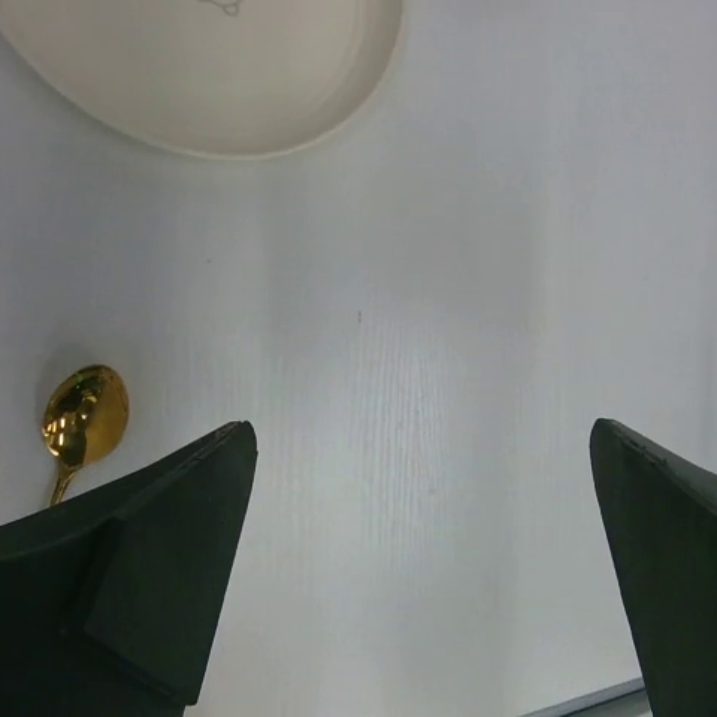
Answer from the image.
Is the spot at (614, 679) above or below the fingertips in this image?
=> Below.
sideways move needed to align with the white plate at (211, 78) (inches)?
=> 4 inches left.
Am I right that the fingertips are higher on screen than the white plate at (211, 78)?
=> No.
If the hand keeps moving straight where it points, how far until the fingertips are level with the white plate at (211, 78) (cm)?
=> 21 centimeters.
